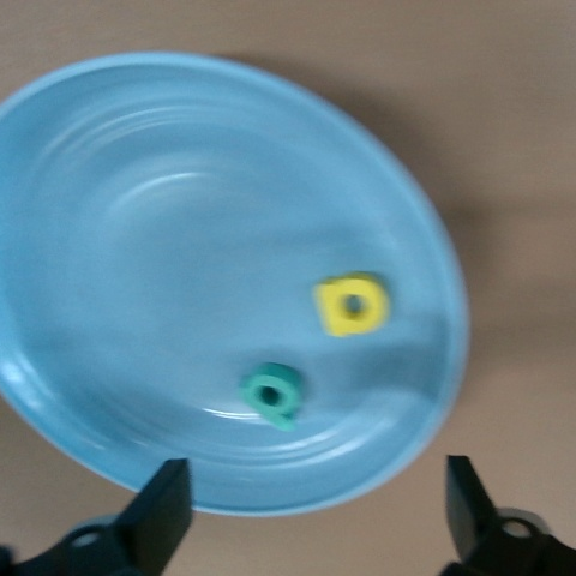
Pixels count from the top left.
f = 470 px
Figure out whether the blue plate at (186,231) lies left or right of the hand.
Going by the photo, left.
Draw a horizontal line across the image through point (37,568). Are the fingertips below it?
No.
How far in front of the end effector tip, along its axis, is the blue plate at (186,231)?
1.9 cm more.
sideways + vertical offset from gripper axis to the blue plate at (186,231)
The gripper should go 5.1 cm to the left and 8.4 cm up.
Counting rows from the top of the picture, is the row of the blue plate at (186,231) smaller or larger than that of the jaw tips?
The row number is smaller for the blue plate at (186,231).
